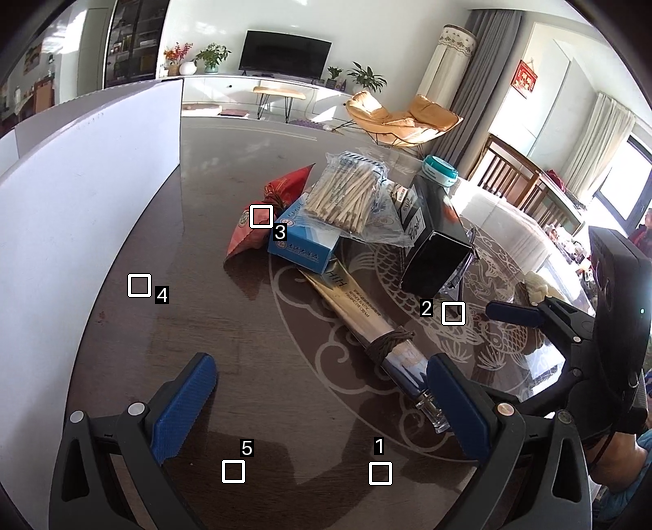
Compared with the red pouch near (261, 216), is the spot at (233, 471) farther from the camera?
No.

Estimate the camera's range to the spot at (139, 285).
About 5.0 in.

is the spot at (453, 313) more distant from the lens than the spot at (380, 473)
Yes.

